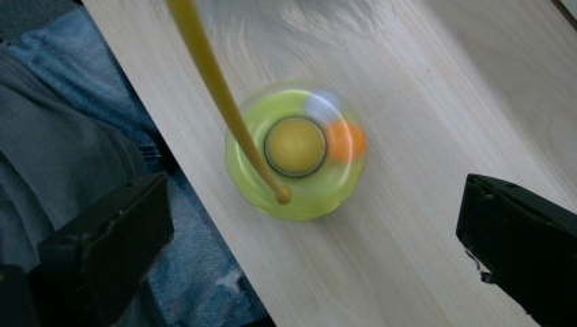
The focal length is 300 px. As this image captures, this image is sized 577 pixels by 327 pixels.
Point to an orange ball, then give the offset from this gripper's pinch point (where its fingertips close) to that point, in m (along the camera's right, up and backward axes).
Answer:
[346,139], offset (0.026, 0.021, -0.064)

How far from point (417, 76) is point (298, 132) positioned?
0.12 metres

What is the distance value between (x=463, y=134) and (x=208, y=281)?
0.24 metres

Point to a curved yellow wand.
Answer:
[218,87]

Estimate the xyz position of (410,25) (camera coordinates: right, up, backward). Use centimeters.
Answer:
(9.6, 10.9, -23.2)

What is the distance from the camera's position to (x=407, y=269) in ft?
0.70

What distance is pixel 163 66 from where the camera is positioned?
0.810ft

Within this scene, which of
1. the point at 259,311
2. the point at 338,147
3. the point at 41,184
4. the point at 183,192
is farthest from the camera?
the point at 183,192

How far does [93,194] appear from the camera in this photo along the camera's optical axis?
0.23 m

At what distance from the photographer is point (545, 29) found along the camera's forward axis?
8.76 inches

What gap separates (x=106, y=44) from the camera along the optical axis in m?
0.28

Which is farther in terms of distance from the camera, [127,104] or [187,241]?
[127,104]

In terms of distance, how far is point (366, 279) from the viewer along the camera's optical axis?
215mm

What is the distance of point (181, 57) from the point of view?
0.25 meters

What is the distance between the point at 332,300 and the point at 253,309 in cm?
7.6

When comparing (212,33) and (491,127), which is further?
(212,33)

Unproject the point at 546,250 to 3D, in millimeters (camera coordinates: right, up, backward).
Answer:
(54, -18, -62)

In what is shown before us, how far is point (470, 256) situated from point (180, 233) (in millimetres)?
233

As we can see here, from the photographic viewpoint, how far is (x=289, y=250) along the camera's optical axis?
0.22 meters
